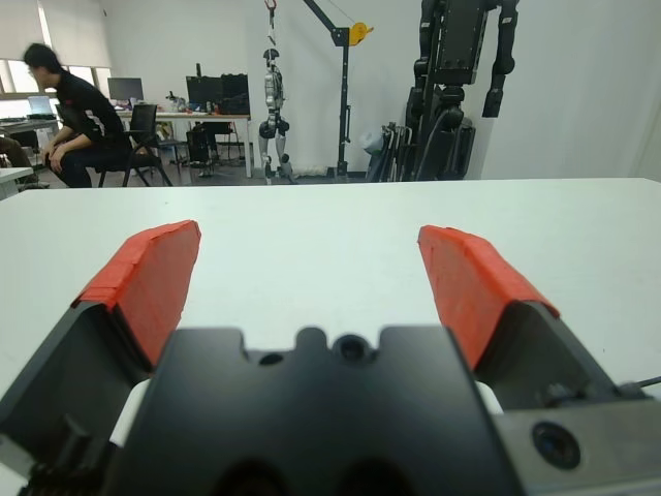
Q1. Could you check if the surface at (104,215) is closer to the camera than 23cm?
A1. no

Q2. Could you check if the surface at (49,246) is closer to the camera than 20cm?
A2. no

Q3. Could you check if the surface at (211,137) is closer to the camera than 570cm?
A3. yes

